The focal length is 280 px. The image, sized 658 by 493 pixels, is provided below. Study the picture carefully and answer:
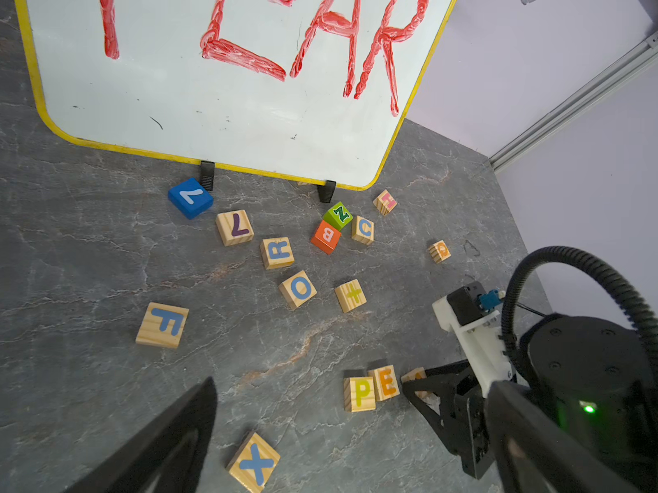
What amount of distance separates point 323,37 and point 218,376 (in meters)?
0.32

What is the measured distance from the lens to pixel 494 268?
55.5cm

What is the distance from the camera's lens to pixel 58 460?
195 millimetres

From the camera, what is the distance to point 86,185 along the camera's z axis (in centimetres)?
26.7

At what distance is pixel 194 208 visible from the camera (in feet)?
0.95

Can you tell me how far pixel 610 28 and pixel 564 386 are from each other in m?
0.75

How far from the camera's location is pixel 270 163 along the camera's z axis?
336 millimetres

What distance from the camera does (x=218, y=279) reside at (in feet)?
0.95

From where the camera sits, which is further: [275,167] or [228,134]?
[275,167]

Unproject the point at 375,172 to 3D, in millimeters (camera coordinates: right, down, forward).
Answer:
(69, -102, 400)

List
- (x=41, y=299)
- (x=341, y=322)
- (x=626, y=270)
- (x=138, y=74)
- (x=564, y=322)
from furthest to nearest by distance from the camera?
(x=626, y=270), (x=341, y=322), (x=138, y=74), (x=41, y=299), (x=564, y=322)

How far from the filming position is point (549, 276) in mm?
661

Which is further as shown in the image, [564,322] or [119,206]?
[119,206]

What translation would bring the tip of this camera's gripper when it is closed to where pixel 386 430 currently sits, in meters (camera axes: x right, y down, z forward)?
(0.060, 0.144, 0.214)

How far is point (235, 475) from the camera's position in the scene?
0.22 meters

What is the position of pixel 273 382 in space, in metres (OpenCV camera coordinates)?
(-0.053, 0.124, 0.275)

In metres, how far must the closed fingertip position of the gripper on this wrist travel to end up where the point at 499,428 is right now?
0.05

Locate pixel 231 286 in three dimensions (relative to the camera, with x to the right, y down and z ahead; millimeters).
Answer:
(-99, 38, 292)

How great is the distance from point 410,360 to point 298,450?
0.571 ft

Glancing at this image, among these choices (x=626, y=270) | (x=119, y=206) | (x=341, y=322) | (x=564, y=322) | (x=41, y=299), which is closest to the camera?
(x=564, y=322)

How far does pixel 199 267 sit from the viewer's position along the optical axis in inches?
11.18

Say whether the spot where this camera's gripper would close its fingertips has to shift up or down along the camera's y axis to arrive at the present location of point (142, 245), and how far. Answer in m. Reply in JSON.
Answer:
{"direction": "up", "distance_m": 0.051}

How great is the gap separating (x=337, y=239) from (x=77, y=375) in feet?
0.87

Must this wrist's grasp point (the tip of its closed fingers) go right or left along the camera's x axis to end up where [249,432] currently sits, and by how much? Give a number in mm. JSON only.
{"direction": "left", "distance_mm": 75}

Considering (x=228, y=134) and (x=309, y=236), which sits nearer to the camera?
(x=228, y=134)

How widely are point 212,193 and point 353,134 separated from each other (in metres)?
0.18

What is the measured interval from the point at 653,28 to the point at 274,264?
0.88 meters
